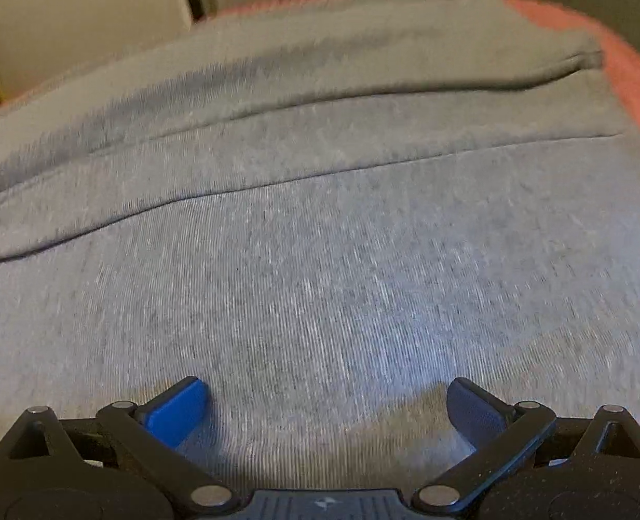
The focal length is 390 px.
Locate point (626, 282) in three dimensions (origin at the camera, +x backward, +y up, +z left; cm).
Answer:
(-17.0, -0.9, -17.7)

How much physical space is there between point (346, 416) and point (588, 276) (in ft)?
0.50

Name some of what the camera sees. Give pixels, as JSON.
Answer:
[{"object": "pants", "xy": [322, 226]}]

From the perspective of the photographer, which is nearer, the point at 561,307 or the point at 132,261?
the point at 561,307

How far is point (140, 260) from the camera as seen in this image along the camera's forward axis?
20.0cm

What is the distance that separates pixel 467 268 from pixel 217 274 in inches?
4.99

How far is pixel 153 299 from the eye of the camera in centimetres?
18.5

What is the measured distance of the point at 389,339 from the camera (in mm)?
164

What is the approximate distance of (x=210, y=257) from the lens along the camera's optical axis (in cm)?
19.8

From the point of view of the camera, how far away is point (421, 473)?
0.392ft

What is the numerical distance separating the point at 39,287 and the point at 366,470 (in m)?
0.22

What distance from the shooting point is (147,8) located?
1435 mm

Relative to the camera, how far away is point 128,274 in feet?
0.64

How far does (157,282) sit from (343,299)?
0.10 metres

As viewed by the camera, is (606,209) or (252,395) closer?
(252,395)

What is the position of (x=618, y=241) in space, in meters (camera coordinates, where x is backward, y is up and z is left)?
(-0.188, 0.017, -0.187)

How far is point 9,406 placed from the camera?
15.2 centimetres
